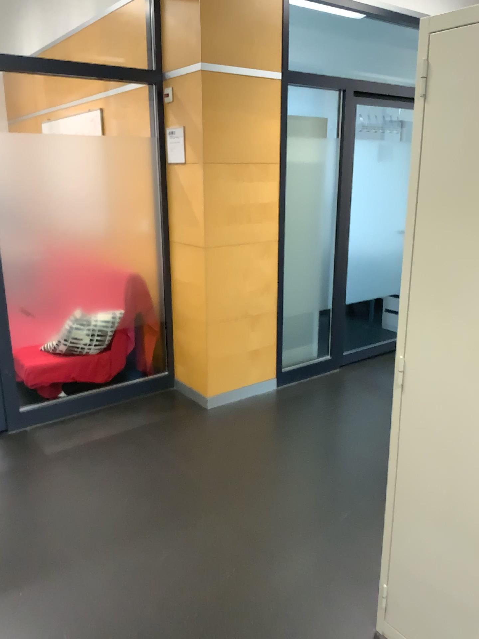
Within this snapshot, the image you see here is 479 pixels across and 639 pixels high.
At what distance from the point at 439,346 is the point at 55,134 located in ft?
8.55

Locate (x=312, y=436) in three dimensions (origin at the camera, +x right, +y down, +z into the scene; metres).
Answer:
(0.43, 0.73, 3.15)

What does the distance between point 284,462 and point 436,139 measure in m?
1.98

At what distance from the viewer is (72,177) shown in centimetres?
321

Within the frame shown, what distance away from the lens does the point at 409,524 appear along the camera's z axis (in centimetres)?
164

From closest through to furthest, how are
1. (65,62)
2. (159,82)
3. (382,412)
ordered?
(65,62) → (159,82) → (382,412)

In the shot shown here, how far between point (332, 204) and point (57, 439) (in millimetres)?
2440

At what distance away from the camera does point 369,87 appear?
3.81 m

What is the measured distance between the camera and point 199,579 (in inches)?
80.8

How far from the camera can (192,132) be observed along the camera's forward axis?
3246 millimetres

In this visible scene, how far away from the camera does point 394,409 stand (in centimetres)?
162

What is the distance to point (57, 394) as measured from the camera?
3.46 metres

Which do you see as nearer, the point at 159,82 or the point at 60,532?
the point at 60,532

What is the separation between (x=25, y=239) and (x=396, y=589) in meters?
2.59

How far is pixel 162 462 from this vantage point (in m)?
2.89

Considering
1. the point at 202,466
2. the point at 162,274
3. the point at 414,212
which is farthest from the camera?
the point at 162,274

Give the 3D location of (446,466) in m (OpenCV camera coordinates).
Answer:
(0.58, 0.43, 1.50)

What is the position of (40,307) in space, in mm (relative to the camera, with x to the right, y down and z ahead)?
(-1208, -33, 3260)

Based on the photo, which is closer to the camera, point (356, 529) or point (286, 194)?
point (356, 529)

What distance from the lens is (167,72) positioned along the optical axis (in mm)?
3227

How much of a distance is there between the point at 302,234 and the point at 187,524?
231 cm

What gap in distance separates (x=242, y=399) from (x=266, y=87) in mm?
2018

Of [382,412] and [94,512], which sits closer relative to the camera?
[94,512]
